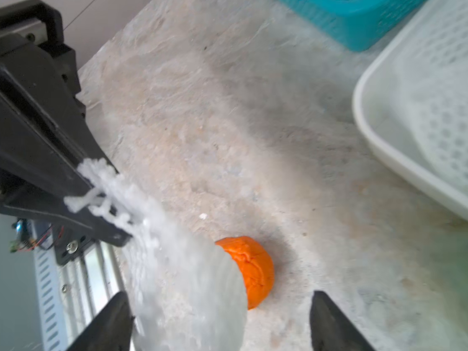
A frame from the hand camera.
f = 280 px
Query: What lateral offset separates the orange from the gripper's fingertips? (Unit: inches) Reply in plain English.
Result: In the left-right direction, the orange is displaced from the claw by 1.3 in to the right.
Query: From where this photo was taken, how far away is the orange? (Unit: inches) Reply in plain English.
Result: The orange appears at a camera distance of 9.7 in.
